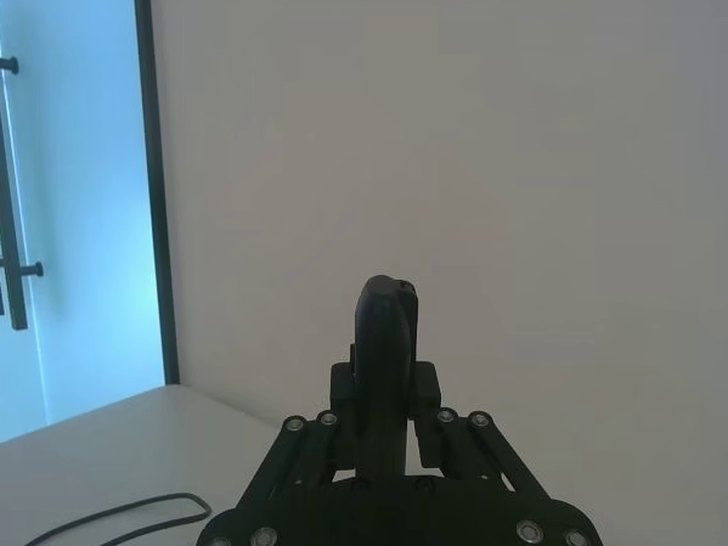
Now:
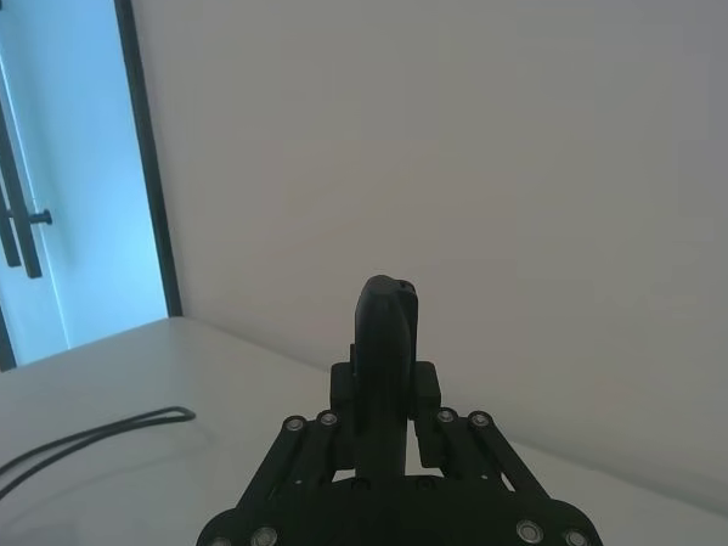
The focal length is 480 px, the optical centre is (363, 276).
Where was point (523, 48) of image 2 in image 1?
[519, 187]
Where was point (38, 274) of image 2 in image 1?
[23, 325]
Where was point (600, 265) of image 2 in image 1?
[582, 375]
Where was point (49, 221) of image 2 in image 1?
[40, 274]
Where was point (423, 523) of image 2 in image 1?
on the gripper
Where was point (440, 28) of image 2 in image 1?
[447, 160]
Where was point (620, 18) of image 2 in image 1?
[600, 176]
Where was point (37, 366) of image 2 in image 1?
[38, 435]
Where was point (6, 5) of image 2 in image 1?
[22, 70]
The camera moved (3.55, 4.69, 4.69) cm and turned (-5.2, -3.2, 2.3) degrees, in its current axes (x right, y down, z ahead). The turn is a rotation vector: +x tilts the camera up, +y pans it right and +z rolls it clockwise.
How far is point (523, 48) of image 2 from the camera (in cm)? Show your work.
In image 1: (519, 187)
Lens distortion: small
Corrected for the turn = (519, 187) rotated by (5.2, 3.2, -2.3) degrees = (548, 132)
Disparity in y = 132 - 48 = 84 px
Pixels from centre = 132 - 276 = -144 px
Depth = (focal length · move down - pixels from centre · move ahead) / disparity = (480 · 4.69 - (-144) · 4.69) / 84 = (2251.2 - (-675.36)) / 84 = 2926.56 / 84 = 34.8 cm
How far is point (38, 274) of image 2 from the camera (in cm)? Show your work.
In image 1: (23, 325)
Lens distortion: small
Corrected for the turn = (23, 325) rotated by (5.2, 3.2, -2.3) degrees = (65, 293)
Disparity in x = 65 - 38 = 27 px
Pixels from centre = 65 - 363 = -298 px
Depth = (focal length · move right - pixels from centre · move ahead) / disparity = (480 · 3.55 - (-298) · 4.69) / 27 = (1704 - (-1397.62)) / 27 = 3101.62 / 27 = 114.9 cm
